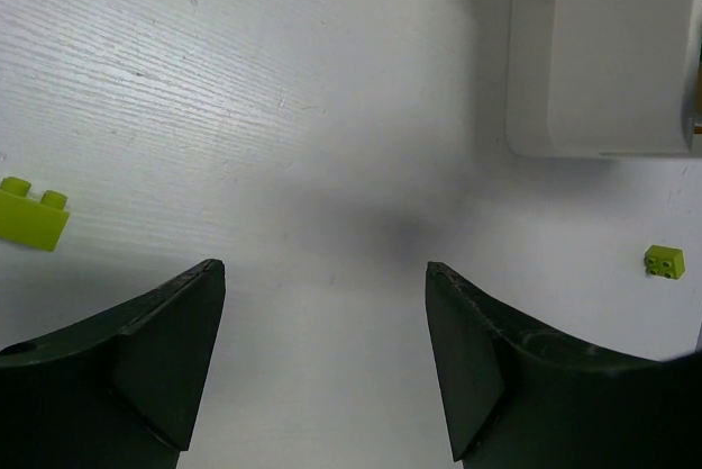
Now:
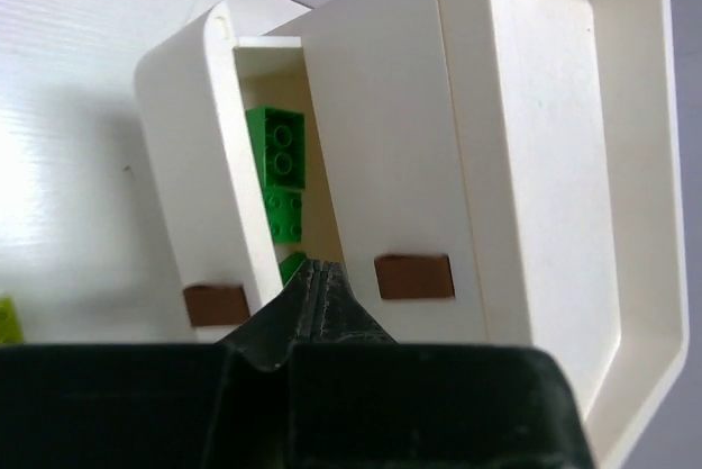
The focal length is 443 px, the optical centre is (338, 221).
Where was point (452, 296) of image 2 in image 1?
out of view
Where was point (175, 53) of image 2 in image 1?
out of view
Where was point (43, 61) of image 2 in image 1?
out of view
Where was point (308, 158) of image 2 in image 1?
out of view
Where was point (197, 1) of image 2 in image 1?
out of view
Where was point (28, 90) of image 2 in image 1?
out of view
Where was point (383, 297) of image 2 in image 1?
out of view
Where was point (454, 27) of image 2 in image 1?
out of view
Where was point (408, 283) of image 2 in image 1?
out of view
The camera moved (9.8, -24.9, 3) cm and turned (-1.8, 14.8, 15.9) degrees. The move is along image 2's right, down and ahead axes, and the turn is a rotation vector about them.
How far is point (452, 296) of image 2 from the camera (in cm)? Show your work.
In image 1: out of view, so can't triangulate
Depth ≈ 19.3 cm
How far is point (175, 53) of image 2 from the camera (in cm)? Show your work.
In image 1: out of view, so can't triangulate
Depth ≈ 19.7 cm
